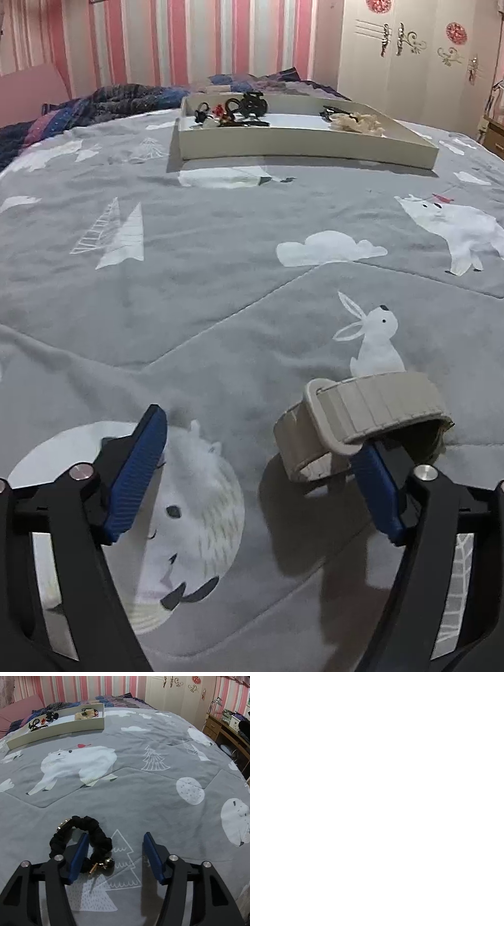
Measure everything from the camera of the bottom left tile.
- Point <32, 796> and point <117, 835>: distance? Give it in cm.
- 14.3 centimeters
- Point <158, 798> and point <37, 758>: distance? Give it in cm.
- 25.7 centimeters
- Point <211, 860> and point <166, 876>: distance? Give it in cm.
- 10.4 centimeters
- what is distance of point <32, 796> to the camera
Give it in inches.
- 5.8 inches
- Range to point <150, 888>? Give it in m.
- 0.098 meters
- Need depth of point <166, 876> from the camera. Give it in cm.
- 6.4 centimeters
